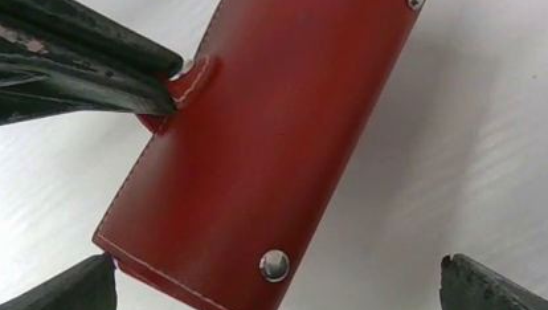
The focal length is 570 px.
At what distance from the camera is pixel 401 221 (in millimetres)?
177

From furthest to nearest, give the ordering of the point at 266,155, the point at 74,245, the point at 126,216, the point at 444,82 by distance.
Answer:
the point at 74,245 > the point at 444,82 > the point at 126,216 > the point at 266,155

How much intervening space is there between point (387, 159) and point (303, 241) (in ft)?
0.22

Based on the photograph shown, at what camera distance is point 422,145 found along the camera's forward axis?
7.10 inches

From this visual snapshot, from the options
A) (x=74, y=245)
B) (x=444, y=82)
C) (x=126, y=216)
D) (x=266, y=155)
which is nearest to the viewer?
(x=266, y=155)

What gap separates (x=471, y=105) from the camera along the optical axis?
0.579 feet

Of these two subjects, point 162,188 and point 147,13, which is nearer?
point 162,188

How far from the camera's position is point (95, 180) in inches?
9.39

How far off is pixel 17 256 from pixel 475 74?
201 mm

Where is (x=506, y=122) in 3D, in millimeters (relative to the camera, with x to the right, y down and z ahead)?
(69, -9, 170)

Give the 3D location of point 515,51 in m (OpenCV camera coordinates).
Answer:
(0.073, -0.031, 0.175)

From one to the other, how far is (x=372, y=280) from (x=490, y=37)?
8.4 centimetres

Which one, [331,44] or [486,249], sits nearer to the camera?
[331,44]

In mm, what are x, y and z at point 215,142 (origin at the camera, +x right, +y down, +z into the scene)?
(-14, -3, 139)

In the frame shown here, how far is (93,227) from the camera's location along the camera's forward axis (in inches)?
9.19

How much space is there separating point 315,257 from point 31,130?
0.15m

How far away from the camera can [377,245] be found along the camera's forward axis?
0.18 m

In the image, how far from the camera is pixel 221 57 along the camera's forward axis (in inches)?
6.04

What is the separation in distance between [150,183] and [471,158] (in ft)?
0.31

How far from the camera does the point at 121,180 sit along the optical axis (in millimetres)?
232

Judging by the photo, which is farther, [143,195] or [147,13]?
[147,13]

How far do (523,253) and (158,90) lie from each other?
11.1cm

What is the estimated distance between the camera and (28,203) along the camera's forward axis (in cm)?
25.4
